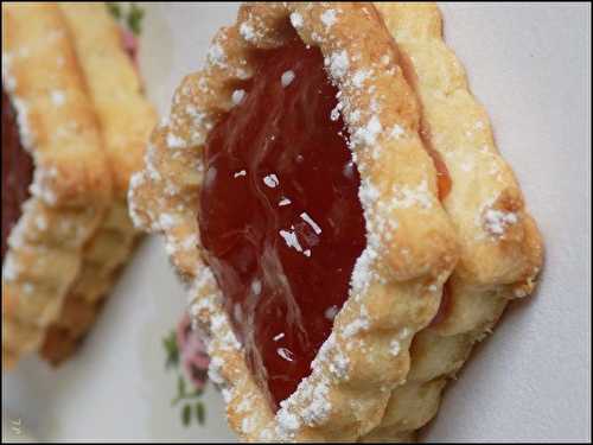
Q1. Can u tell how long the red jam filling at x=280, y=215 is
A1. About 38 millimetres.

